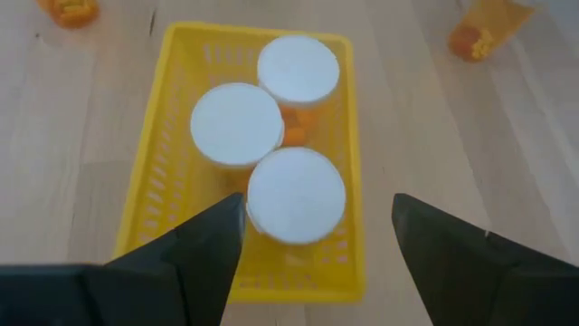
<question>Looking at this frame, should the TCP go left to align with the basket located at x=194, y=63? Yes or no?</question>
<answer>Yes.</answer>
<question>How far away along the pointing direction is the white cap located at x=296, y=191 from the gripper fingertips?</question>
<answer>Something like 2.4 cm.</answer>
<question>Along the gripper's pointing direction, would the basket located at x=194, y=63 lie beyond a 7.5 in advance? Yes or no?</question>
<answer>No.</answer>
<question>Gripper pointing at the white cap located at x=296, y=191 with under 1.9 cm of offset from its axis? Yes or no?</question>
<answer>Yes.</answer>
